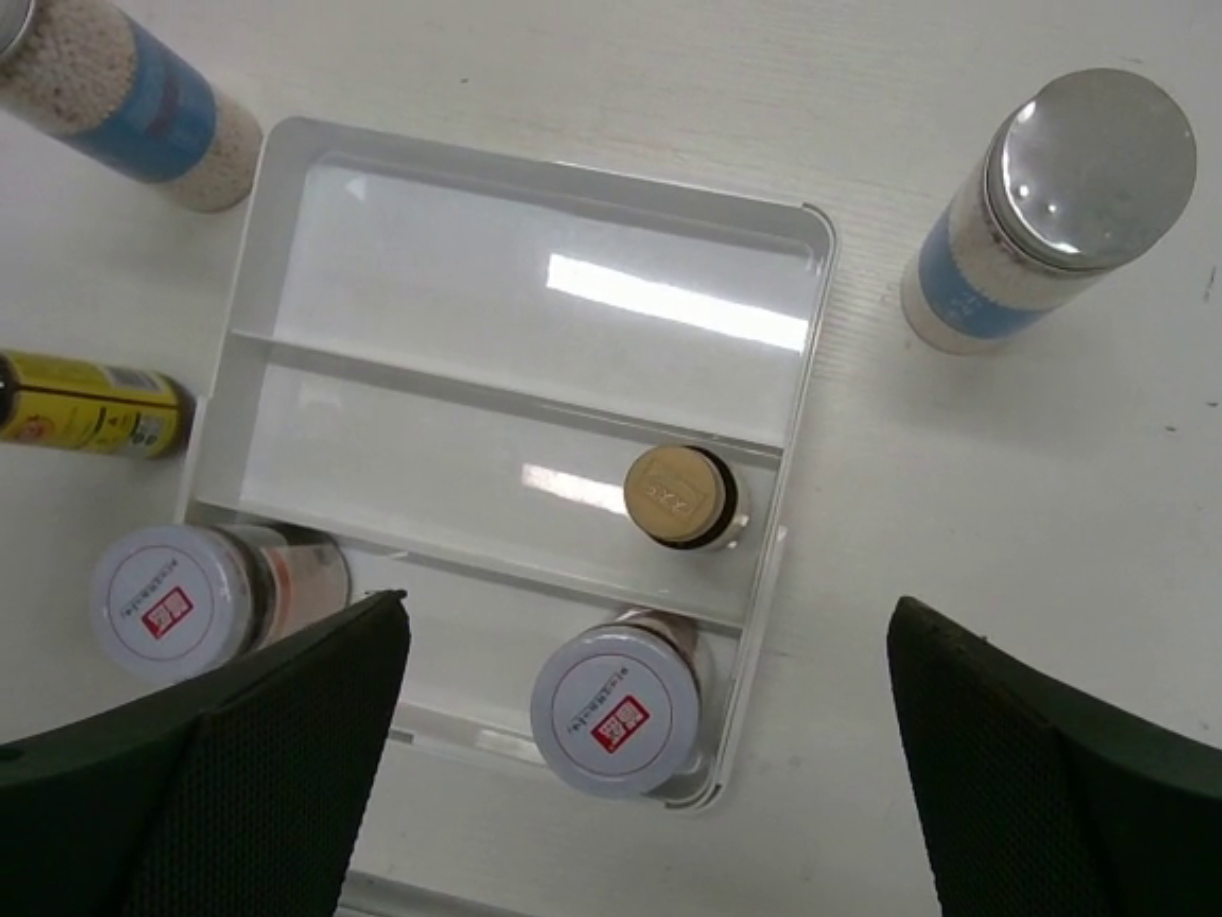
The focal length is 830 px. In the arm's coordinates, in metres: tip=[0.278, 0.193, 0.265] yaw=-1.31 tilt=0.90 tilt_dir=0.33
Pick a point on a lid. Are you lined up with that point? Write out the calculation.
Lid: pixel (1091, 170)
Spot straight below the gripper: (715, 564)
Error right in the image ≈ 0.118 m
Error up in the image ≈ 0.123 m
Image right, in the arm's axes = (cos(yaw), sin(yaw)) = (cos(-1.31), sin(-1.31)) = (0.258, -0.966)
Image up, in the arm's axes = (-sin(yaw), cos(yaw)) = (0.966, 0.258)
Move = error right × image right + error up × image up = 0.118 × (0.258, -0.966) + 0.123 × (0.966, 0.258) = (0.149, -0.082) m
New position = tip + move = (0.278, 0.193) + (0.149, -0.082) = (0.427, 0.111) m
Distance to move = √(0.149² + (-0.082)²) = 0.170 m
Lined up (within 0.02 m)? 0.170 ≥ 0.02, so no
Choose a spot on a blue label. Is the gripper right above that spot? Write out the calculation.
Blue label: pixel (153, 139)
Spot straight below the gripper: (715, 564)
Error right in the image ≈ -0.237 m
Error up in the image ≈ 0.180 m
Image right, in the arm's axes = (cos(yaw), sin(yaw)) = (cos(-1.31), sin(-1.31)) = (0.258, -0.966)
Image up, in the arm's axes = (-sin(yaw), cos(yaw)) = (0.966, 0.258)
Move = error right × image right + error up × image up = -0.237 × (0.258, -0.966) + 0.180 × (0.966, 0.258) = (0.113, 0.275) m
New position = tip + move = (0.278, 0.193) + (0.113, 0.275) = (0.391, 0.468) m
Distance to move = √(0.113² + 0.275²) = 0.297 m
Lined up (within 0.02 m)? 0.297 ≥ 0.02, so no
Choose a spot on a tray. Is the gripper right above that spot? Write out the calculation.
Tray: pixel (469, 330)
Spot straight below the gripper: (715, 564)
Error right in the image ≈ -0.120 m
Error up in the image ≈ 0.113 m
Image right, in the arm's axes = (cos(yaw), sin(yaw)) = (cos(-1.31), sin(-1.31)) = (0.258, -0.966)
Image up, in the arm's axes = (-sin(yaw), cos(yaw)) = (0.966, 0.258)
Move = error right × image right + error up × image up = -0.120 × (0.258, -0.966) + 0.113 × (0.966, 0.258) = (0.078, 0.145) m
New position = tip + move = (0.278, 0.193) + (0.078, 0.145) = (0.356, 0.338) m
Distance to move = √(0.078² + 0.145²) = 0.165 m
Lined up (within 0.02 m)? 0.165 ≥ 0.02, so no
